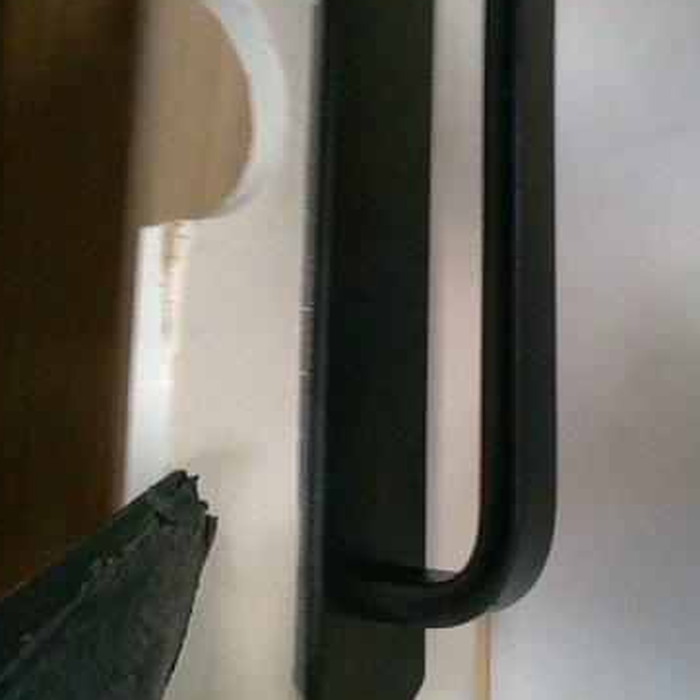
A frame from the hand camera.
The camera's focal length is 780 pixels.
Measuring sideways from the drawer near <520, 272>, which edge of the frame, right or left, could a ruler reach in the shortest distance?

Right

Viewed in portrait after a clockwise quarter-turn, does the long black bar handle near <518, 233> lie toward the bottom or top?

Bottom

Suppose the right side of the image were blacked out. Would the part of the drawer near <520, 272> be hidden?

Yes

